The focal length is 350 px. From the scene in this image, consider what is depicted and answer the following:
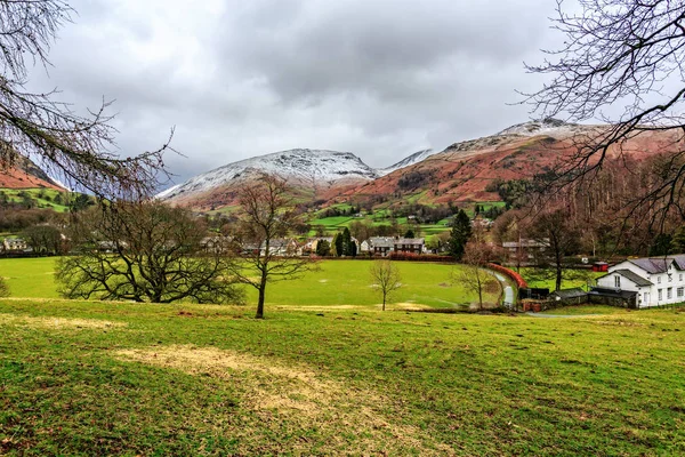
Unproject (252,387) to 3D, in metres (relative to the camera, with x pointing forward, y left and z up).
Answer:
(7.36, 1.87, -3.32)

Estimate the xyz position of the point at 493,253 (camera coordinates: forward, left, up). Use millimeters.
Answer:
(70250, -30097, -4884)

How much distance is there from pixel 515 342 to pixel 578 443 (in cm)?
879

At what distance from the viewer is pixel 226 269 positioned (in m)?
24.5

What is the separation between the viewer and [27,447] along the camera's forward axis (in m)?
4.20

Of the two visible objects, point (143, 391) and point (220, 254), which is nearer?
point (143, 391)

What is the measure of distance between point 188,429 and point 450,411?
4726mm

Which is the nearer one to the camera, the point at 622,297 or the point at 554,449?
the point at 554,449

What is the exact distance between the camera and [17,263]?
69.7 meters

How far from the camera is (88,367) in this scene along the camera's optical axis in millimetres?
7078

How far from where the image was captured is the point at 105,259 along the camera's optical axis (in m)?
26.2

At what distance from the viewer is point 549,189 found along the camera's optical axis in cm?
495

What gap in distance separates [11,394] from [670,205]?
9909mm

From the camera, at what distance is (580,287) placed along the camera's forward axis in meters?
46.1

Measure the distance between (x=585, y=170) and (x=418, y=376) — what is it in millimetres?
6331

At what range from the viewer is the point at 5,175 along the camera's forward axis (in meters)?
4.79

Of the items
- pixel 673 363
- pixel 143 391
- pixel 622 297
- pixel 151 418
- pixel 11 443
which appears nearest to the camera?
pixel 11 443

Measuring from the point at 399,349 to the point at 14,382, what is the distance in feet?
31.1

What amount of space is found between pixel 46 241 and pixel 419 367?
93.3 metres

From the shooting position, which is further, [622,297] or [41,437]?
[622,297]

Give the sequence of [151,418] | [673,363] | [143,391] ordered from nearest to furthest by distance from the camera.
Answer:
[151,418], [143,391], [673,363]

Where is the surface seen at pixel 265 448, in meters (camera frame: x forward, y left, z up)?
(5.05, 1.10, -3.15)

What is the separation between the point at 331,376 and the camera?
8.72 metres
